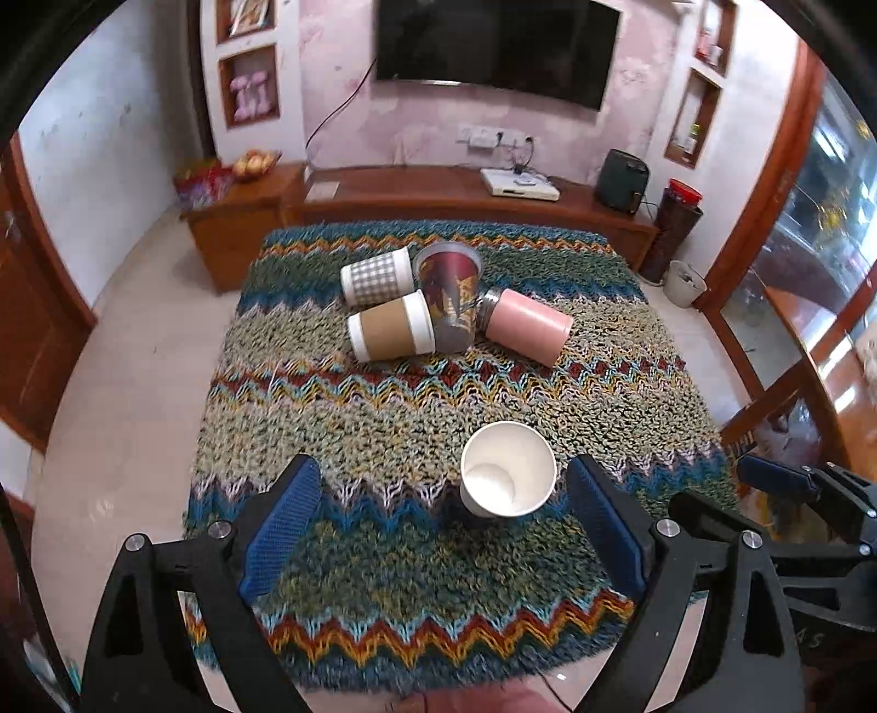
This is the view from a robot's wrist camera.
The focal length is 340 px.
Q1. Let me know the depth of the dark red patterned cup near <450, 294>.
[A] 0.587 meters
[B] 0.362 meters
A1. B

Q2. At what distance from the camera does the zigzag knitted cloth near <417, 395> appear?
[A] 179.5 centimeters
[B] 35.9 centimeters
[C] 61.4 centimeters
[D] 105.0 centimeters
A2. B

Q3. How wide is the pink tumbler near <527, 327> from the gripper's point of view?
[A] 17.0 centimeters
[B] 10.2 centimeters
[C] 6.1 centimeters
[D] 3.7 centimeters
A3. C

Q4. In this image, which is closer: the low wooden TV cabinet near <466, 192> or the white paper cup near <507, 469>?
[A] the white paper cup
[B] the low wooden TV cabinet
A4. A

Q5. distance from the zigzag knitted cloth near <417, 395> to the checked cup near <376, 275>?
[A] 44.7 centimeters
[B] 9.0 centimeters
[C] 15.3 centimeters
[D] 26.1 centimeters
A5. C

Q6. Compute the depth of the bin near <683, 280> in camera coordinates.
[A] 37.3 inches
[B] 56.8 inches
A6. B

